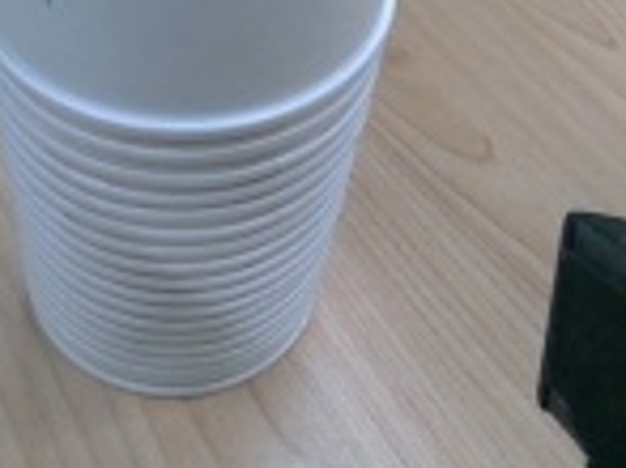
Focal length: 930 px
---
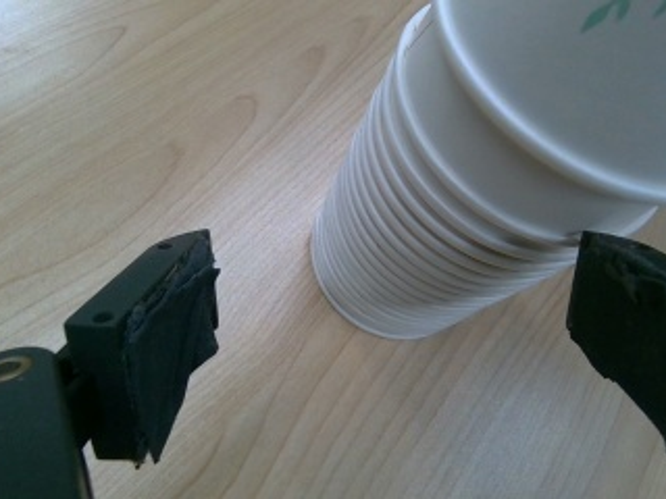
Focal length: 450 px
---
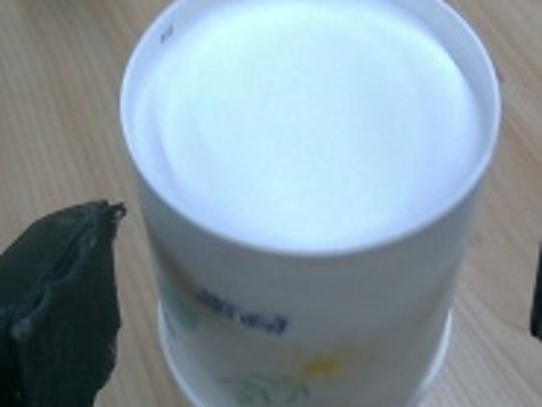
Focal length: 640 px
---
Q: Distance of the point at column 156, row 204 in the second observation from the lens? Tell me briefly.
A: I'd say 177 mm.
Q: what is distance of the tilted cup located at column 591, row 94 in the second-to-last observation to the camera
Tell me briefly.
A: About 72 mm.
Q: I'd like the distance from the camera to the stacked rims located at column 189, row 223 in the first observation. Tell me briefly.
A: Estimated at 161 mm.
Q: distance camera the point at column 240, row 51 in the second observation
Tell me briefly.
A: Estimated at 215 mm.
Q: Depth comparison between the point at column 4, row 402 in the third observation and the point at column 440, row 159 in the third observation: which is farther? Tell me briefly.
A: The point at column 440, row 159 in the third observation is the more distant one.
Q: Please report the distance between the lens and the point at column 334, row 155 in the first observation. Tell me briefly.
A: Maybe 169 mm.
